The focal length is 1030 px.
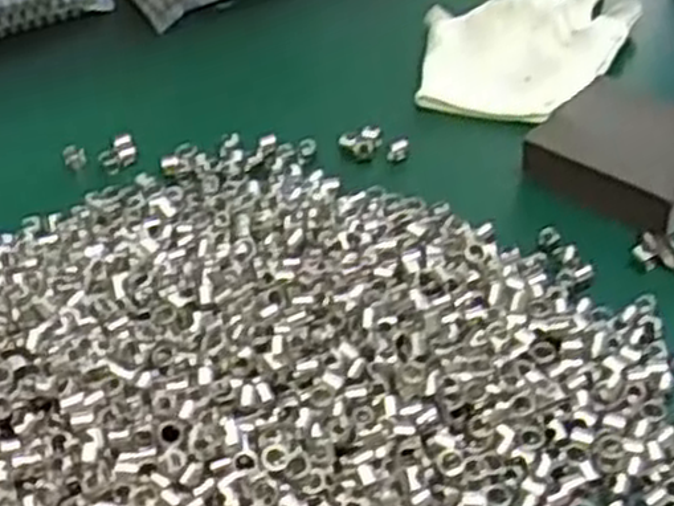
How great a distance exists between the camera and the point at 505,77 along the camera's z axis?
0.59 metres

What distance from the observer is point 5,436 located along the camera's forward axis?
40.0cm

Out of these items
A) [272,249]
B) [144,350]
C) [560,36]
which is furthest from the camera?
[560,36]

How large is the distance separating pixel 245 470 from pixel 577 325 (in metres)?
0.16

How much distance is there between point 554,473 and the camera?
1.275 feet

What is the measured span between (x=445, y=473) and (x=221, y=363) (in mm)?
103

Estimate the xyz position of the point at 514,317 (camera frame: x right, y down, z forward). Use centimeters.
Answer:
(7.7, 2.8, 44.8)

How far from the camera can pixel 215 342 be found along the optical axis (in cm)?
43.1

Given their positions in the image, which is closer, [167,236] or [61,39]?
[167,236]

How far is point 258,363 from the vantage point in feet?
1.40

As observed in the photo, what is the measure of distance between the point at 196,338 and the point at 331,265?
2.80 inches

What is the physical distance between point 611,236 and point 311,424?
0.18 m

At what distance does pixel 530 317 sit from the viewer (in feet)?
1.47

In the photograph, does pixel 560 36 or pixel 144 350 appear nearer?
pixel 144 350

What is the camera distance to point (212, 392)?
411 millimetres

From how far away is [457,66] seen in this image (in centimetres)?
60.0

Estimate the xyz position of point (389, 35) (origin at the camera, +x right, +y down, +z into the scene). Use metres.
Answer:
(0.032, -0.133, 0.640)

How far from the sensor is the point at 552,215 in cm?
50.2

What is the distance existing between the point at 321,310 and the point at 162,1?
311 millimetres

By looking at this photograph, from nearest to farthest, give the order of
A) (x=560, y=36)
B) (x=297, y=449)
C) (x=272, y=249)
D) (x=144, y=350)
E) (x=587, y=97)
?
(x=297, y=449), (x=144, y=350), (x=272, y=249), (x=587, y=97), (x=560, y=36)

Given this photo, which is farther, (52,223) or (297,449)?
(52,223)

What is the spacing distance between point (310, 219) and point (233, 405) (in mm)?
112

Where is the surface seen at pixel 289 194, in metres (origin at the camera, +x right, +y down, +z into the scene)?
(-0.024, -0.029, 0.513)
